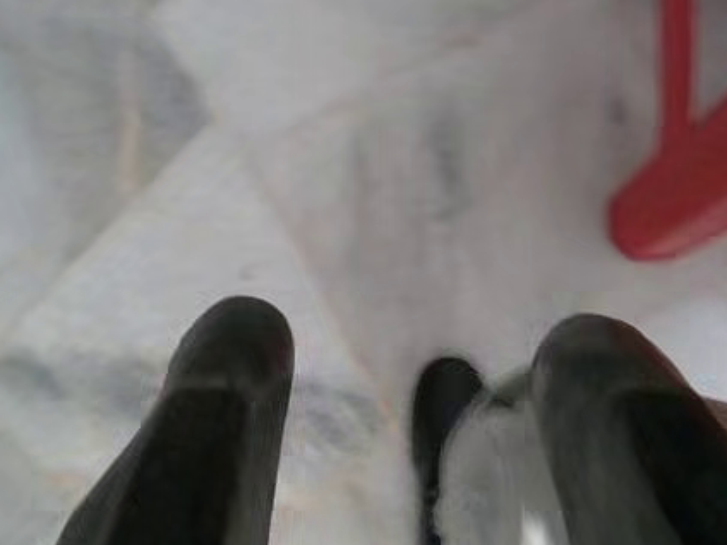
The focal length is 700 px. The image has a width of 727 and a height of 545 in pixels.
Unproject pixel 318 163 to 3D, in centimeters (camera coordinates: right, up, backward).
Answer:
(-4.3, 10.1, -66.7)

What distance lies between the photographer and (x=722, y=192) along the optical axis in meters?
0.48

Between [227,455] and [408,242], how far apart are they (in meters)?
0.59

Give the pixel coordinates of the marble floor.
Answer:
(19, 112)

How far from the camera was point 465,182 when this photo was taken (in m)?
0.66

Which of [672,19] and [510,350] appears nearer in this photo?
[672,19]

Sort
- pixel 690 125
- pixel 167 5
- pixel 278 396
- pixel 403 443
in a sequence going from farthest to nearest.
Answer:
pixel 167 5 > pixel 403 443 > pixel 690 125 > pixel 278 396

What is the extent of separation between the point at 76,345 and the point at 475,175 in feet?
1.33

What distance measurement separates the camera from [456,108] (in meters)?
0.67

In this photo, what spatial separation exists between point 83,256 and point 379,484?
0.35m

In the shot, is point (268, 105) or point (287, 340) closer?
point (287, 340)

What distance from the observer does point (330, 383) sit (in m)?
0.64

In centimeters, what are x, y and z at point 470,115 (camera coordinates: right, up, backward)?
(10.1, 14.7, -67.0)

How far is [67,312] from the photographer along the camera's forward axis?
0.66m

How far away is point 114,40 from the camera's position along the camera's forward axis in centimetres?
69.8

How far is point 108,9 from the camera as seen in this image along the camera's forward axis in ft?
2.31

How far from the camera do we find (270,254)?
65.6cm

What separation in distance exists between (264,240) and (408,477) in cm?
25.5
